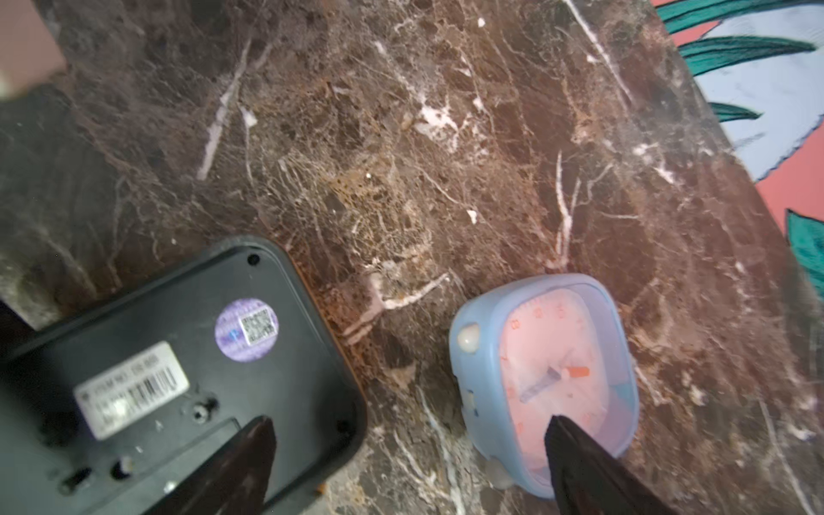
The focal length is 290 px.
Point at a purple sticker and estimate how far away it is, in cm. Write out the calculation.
Pixel: (247, 326)
Endpoints: (225, 308), (268, 351)
Size in pixels = √((268 − 225)² + (351 − 308)²) = 61 px
True size ≈ 2.4 cm
Distance = focal length × true size ÷ size in pixels = 290 × 2.4 ÷ 61 = 11.4 cm
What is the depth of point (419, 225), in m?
0.179
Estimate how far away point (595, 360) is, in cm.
15.9
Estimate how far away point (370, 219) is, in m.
0.173
